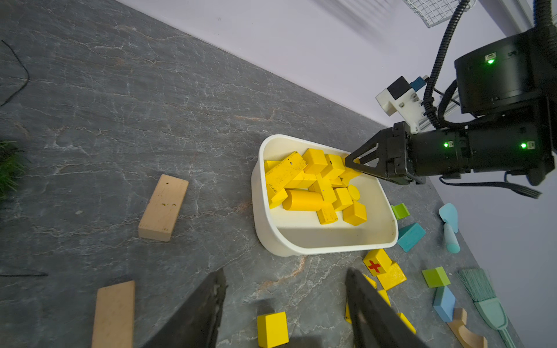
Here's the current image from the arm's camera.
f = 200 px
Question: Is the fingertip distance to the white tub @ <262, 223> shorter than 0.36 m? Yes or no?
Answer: yes

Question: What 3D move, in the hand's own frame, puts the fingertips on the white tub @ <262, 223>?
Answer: left 0.023 m, down 0.071 m and forward 0.122 m

